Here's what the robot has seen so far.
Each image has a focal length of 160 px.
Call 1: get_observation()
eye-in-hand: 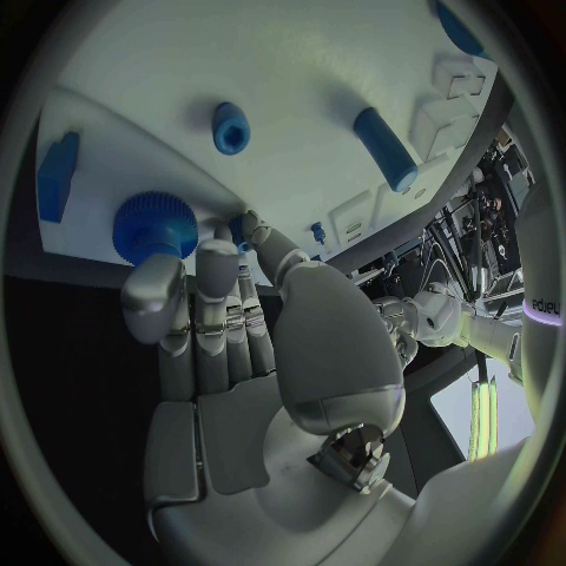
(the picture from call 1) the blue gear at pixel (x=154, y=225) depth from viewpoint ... 7 cm
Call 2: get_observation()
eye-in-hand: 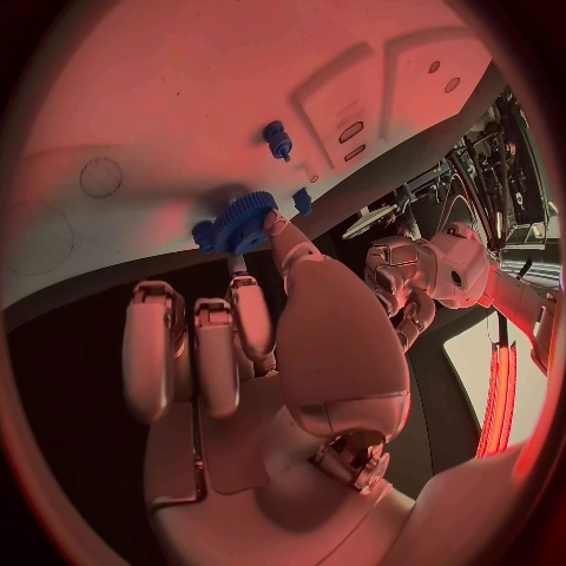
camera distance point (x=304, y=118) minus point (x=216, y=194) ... -3 cm
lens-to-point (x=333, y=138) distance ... 10 cm
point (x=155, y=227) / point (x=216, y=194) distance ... 6 cm
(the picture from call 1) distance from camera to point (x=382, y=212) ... 19 cm
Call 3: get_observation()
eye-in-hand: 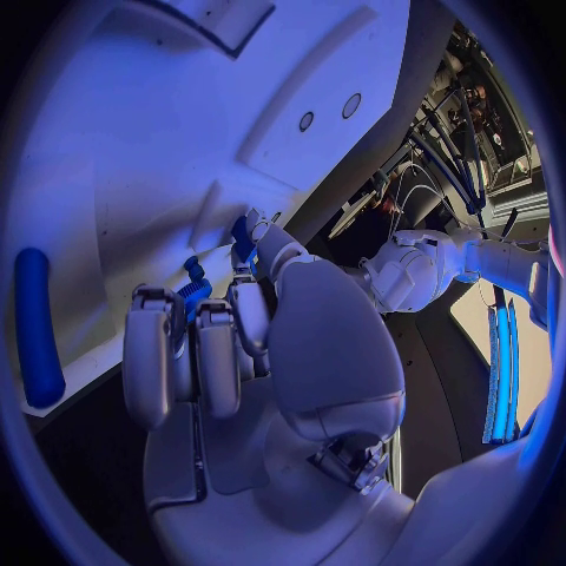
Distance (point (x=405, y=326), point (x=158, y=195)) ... 301 cm
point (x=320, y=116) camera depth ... 8 cm
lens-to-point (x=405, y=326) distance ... 210 cm
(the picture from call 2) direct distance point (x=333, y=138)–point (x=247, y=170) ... 7 cm
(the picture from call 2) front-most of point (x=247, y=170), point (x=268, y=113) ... point (x=268, y=113)
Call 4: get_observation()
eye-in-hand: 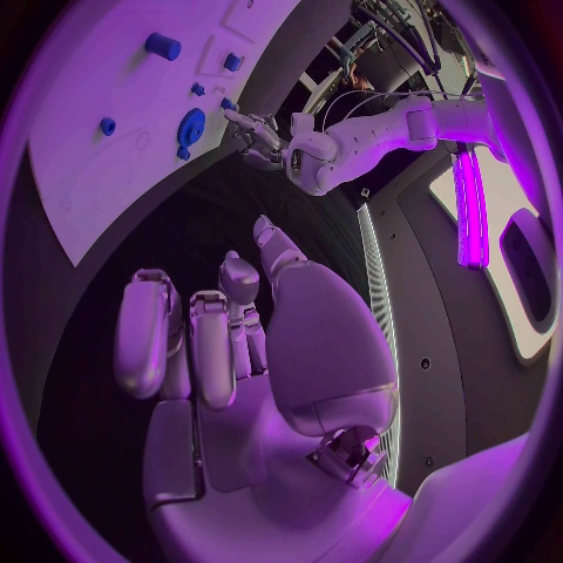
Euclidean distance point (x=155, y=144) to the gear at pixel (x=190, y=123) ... 7 cm
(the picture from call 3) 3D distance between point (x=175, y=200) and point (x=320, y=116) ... 10 cm
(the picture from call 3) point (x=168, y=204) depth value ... 7 cm
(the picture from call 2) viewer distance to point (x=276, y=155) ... 9 cm
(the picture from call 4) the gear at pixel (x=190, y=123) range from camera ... 19 cm
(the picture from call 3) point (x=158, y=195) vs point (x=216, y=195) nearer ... point (x=158, y=195)
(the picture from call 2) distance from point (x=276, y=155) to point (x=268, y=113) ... 2 cm
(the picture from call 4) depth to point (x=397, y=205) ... 196 cm
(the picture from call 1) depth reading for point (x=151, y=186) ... 7 cm
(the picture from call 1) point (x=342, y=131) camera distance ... 7 cm
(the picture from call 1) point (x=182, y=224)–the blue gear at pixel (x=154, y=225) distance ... 2 cm
